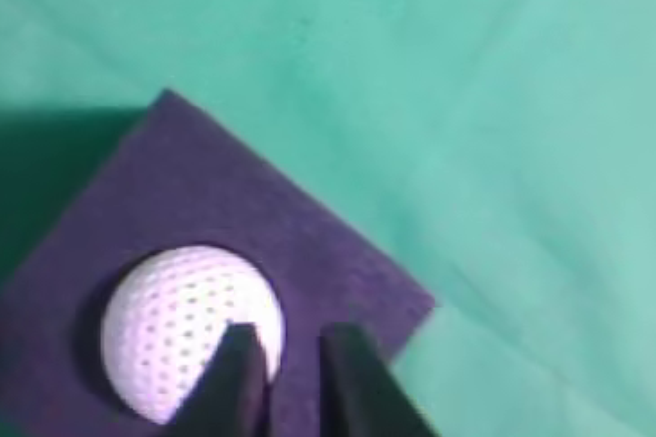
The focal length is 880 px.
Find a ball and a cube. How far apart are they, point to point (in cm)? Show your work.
Ball: at (173, 319), depth ≈ 18.8 cm
Cube: at (320, 245), depth ≈ 20.4 cm
Offset across the image ≈ 3.5 cm
Depth offset = 20.4 - 18.8 = 1.6 cm
Straight-line distance = sqrt(offset across the image^2 + depth offset^2) = sqrt(3.5^2 + 1.6^2) = 3.8 cm
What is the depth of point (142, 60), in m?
0.289
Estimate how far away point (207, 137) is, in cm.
20.4
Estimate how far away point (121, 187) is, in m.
0.203
